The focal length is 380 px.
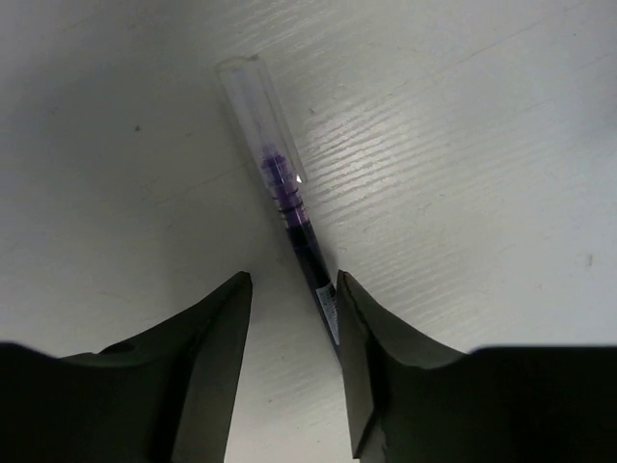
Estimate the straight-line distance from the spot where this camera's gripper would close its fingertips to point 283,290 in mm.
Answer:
7

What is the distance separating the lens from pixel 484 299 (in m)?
0.17

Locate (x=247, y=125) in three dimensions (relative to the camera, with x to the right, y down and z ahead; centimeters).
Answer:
(-2.1, -3.7, 12.6)

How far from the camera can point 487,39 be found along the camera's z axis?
128 mm

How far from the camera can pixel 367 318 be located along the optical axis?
0.10 meters

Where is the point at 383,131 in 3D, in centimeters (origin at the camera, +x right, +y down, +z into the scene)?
(2.7, -3.8, 13.5)

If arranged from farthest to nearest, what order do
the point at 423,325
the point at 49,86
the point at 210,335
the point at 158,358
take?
the point at 423,325 → the point at 49,86 → the point at 210,335 → the point at 158,358

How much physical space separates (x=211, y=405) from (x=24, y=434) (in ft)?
0.19

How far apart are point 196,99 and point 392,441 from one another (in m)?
0.11

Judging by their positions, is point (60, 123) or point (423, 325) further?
point (423, 325)

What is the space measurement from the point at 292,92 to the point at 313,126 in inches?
0.53

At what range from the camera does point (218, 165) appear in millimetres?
130

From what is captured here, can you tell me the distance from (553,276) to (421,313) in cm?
6.5

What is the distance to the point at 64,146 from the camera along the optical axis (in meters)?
0.12

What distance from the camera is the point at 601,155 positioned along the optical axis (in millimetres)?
153

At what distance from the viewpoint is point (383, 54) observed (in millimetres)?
125

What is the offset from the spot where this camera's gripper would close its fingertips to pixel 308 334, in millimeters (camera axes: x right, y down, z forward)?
(6, 25, 14)

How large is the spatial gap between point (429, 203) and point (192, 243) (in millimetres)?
92

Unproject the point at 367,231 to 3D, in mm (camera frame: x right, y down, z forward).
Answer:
(23, -2, 149)

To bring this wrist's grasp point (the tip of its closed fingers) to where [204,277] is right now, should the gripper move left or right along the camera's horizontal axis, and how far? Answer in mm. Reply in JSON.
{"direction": "left", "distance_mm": 34}

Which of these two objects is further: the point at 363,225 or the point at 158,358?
the point at 363,225

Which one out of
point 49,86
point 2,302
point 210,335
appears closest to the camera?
point 210,335

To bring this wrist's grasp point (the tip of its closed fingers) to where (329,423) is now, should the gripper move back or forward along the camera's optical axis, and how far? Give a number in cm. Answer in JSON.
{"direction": "forward", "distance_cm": 3.6}

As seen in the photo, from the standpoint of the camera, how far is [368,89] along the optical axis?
128 millimetres

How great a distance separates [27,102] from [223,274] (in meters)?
0.08

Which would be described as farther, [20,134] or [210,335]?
[20,134]

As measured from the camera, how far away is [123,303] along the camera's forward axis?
0.472 ft
